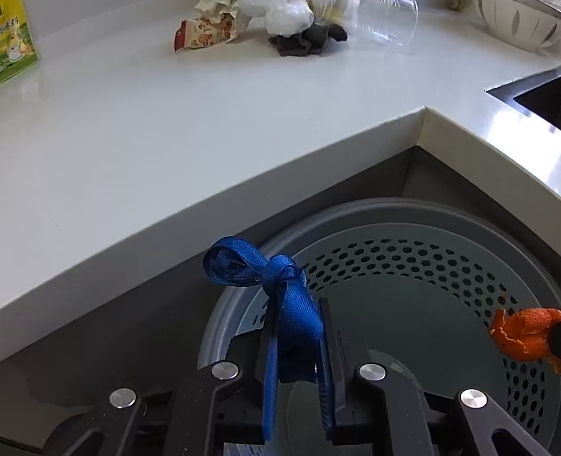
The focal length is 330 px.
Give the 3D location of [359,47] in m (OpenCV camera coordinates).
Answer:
(0.085, -0.198, 0.316)

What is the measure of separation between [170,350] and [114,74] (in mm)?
289

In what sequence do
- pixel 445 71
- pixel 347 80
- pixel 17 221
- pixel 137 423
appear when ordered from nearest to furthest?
1. pixel 137 423
2. pixel 17 221
3. pixel 347 80
4. pixel 445 71

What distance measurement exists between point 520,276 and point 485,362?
10.7 cm

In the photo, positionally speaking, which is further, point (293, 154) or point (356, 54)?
point (356, 54)

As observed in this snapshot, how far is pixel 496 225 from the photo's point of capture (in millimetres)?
225

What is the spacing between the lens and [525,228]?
199 millimetres

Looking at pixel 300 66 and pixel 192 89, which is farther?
pixel 300 66

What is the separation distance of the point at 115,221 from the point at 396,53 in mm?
322

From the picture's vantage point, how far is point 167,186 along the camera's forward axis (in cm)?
16.9

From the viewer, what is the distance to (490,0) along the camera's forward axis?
1.195ft

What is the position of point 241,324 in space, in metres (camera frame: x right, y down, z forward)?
(-0.026, 0.063, 0.209)

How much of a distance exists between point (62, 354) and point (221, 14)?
35.5 cm

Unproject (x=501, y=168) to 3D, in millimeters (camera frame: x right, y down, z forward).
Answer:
(154, -41, 192)

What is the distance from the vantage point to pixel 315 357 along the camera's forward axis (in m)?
0.11

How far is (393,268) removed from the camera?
0.29m

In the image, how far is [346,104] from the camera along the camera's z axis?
0.731 feet

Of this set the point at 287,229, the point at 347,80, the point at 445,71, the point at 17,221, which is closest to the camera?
the point at 17,221

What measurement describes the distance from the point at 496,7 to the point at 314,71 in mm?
404

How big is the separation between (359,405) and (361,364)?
0.042ft

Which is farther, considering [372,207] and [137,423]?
[372,207]

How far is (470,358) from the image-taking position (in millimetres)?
281

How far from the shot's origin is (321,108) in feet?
0.72
